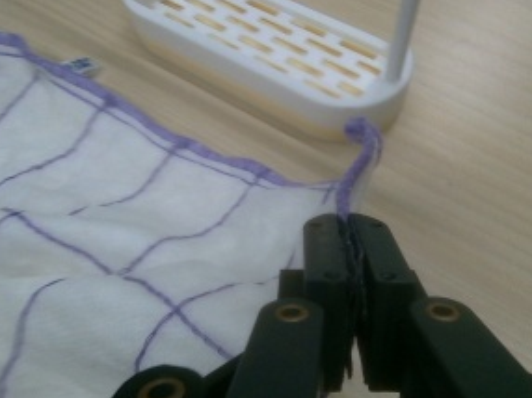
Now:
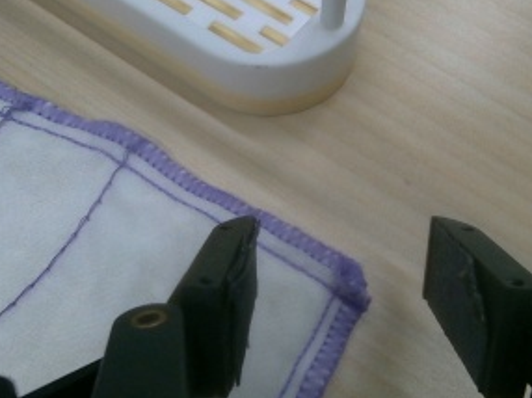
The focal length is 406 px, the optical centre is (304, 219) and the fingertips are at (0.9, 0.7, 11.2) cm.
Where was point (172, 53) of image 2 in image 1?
[282, 103]
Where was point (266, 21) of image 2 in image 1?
[340, 78]
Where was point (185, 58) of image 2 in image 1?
[292, 106]
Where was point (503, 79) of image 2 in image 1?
[511, 110]
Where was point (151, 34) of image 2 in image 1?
[269, 91]
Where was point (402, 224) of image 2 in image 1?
[449, 211]
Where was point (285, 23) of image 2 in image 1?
[354, 78]
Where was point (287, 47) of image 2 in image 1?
[363, 95]
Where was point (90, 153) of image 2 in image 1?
[230, 178]
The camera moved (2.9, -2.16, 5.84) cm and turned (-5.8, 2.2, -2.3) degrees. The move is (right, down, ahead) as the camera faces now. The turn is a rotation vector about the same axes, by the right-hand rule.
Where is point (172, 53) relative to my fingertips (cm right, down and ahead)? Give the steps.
Match in image 1: (282, 103)
Lens distortion: small
Without the rotation = (282, 103) rotated by (5.8, -2.2, 2.3) degrees = (271, 56)
Shift in x = 271 - 172 = 99 px
Pixels from centre = 271 - 304 = -33 px
Depth = (focal length * move right - pixels from centre * move ahead) / shift = (406 * 2.9 - (-33) * 5.84) / 99 = (1177.4 - (-192.72)) / 99 = 1370.12 / 99 = 13.8 cm
Right of the camera = (x - centre x) * depth / focal length = (172 - 304) * 13.8 / 406 = -4.5 cm
Down from the camera = (y - centre y) * depth / focal length = (53 - 219) * 13.8 / 406 = -5.6 cm
Offset = (right, down, depth) - fingertips = (-4.5, -5.6, 13.8) - (0.9, 0.7, 11.2) = (-5.4, -6.3, 2.6) cm
Is that point where the fingertips would close? no
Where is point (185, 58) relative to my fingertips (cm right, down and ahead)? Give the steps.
Match in image 1: (292, 106)
Lens distortion: small
Without the rotation = (292, 106) rotated by (5.8, -2.2, 2.3) degrees = (281, 59)
Shift in x = 281 - 185 = 96 px
Pixels from centre = 281 - 304 = -23 px
Depth = (focal length * move right - pixels from centre * move ahead) / shift = (406 * 2.9 - (-23) * 5.84) / 96 = (1177.4 - (-134.32)) / 96 = 1311.72 / 96 = 13.7 cm
Right of the camera = (x - centre x) * depth / focal length = (185 - 304) * 13.7 / 406 = -4.0 cm
Down from the camera = (y - centre y) * depth / focal length = (58 - 219) * 13.7 / 406 = -5.4 cm
Offset = (right, down, depth) - fingertips = (-4.0, -5.4, 13.7) - (0.9, 0.7, 11.2) = (-4.9, -6.1, 2.5) cm
Is that point where the fingertips would close? no
